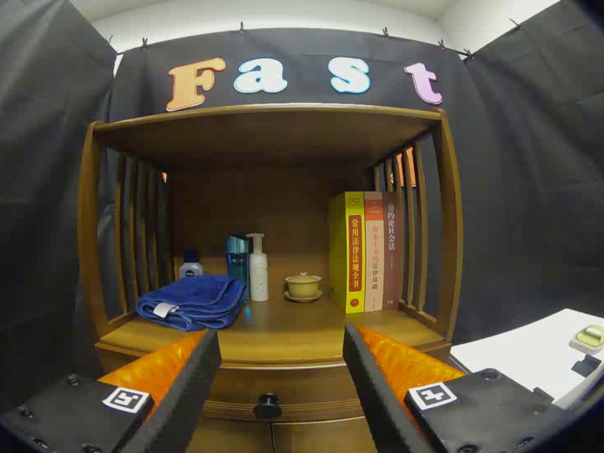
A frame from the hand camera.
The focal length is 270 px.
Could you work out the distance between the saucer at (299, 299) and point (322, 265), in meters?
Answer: About 0.140 m apart.
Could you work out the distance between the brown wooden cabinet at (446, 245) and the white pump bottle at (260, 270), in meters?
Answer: About 0.450 m apart.
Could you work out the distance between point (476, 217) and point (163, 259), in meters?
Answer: About 1.147 m apart.
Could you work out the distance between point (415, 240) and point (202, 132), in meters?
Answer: About 0.482 m apart.
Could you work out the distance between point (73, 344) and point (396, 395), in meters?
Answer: About 1.136 m apart.
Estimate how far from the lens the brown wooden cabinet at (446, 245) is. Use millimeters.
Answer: The depth is 396 mm.
